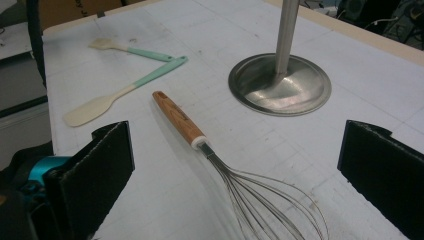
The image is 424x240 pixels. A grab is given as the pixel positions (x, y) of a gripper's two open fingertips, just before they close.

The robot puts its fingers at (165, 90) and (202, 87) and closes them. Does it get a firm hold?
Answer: No

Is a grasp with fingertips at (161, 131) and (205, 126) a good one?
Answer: Yes

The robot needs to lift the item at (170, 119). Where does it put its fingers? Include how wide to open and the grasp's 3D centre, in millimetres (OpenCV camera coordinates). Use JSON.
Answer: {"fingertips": [[170, 140], [199, 122]], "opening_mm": 42, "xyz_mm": [-32, 14, 263]}

